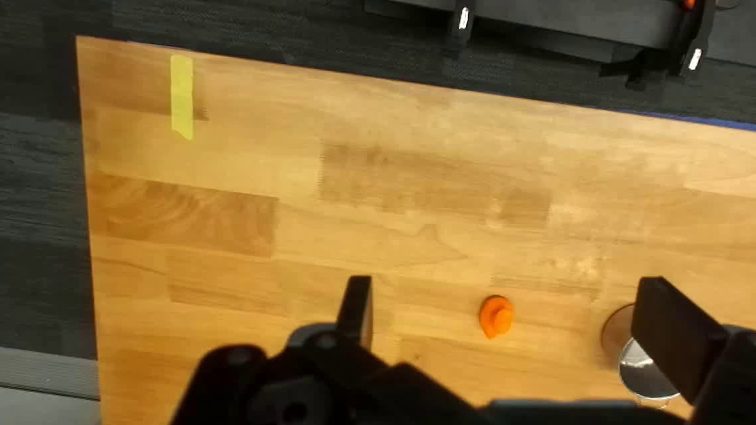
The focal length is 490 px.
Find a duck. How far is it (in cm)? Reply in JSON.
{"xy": [495, 316], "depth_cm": 58.8}
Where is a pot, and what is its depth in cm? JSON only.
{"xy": [643, 373], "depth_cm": 60.4}
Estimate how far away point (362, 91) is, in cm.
54.2
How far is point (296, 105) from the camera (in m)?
0.549
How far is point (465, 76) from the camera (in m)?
1.307
